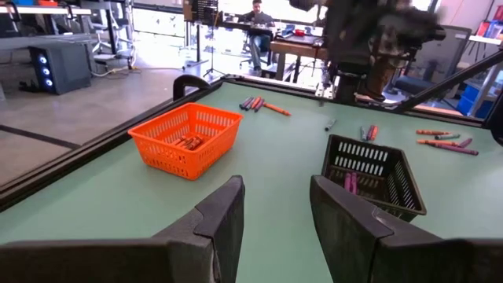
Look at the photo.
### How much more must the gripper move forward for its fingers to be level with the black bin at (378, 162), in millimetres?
275 millimetres from the fingertips.

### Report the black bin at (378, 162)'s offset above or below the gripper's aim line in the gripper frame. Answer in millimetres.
It's 111 millimetres down in the gripper's frame.

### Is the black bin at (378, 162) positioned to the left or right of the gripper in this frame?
Easy: right.

